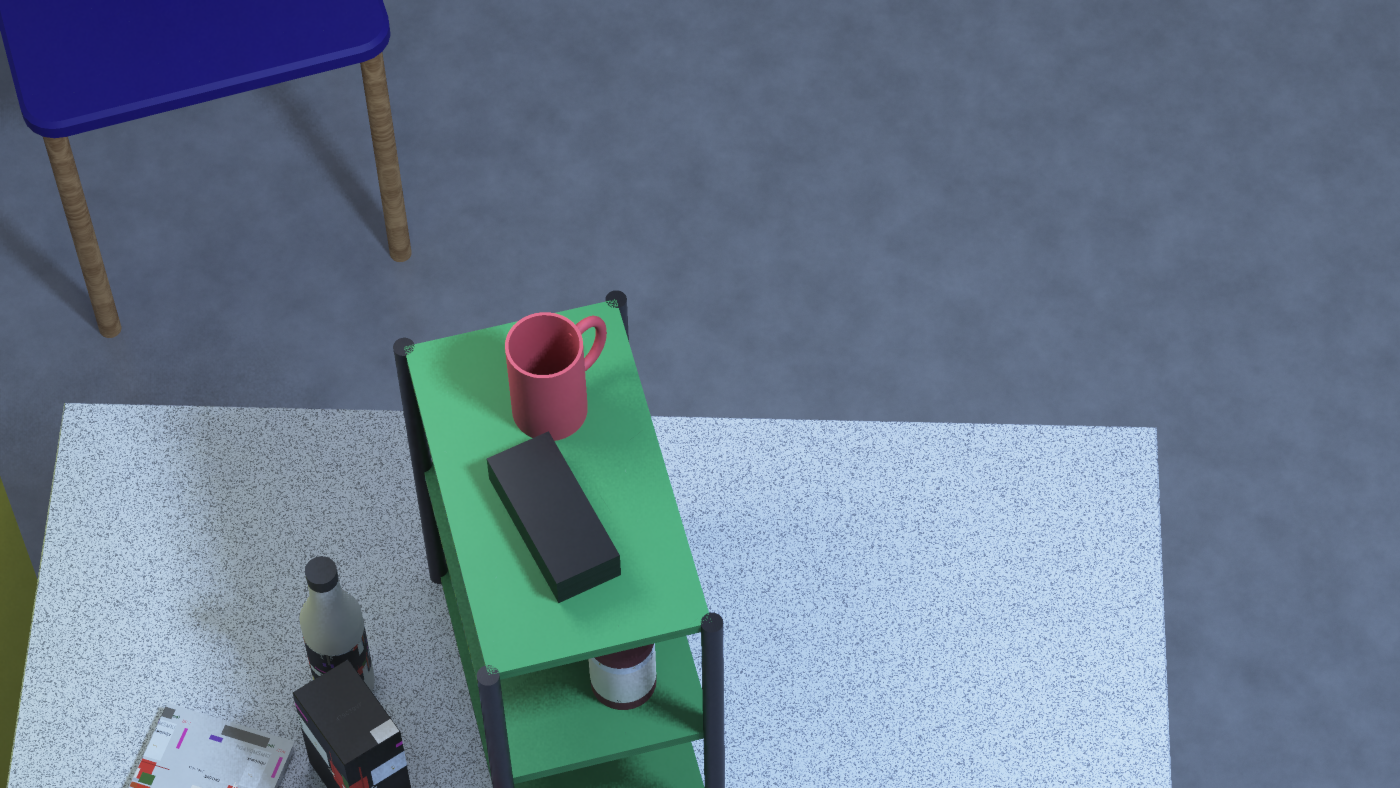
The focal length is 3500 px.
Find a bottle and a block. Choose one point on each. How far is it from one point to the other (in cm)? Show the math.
Bottle: pixel (333, 623), depth ≈ 332.8 cm
Block: pixel (554, 517), depth ≈ 303.4 cm
Difference in the image plane ≈ 24.9 cm
Depth difference = 332.8 - 303.4 = 29.4 cm
Total distance = sqrt(difference in the image plane^2 + depth difference^2) = sqrt(24.9^2 + 29.4^2) = 38.5 cm
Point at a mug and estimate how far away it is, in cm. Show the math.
Location: (550, 372)
Edges: (548, 430), (558, 314)
Size in pixels = sqrt((558 - 548)^2 + (430 - 314)^2) = 116 px
Actual size ≈ 10.5 cm
Distance from the camera = focal length * actual size / size in pixels = 3500 * 10.5 / 116 = 316.8 cm
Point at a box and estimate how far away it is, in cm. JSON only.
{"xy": [350, 732], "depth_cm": 327.7}
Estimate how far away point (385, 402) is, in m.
4.365
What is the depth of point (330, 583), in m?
3.278
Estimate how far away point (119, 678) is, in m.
3.482
